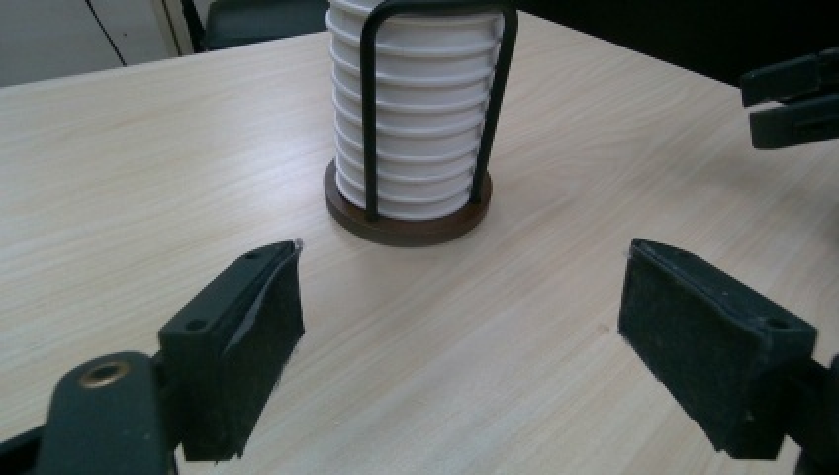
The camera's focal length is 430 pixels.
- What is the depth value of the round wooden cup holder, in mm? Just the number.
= 242
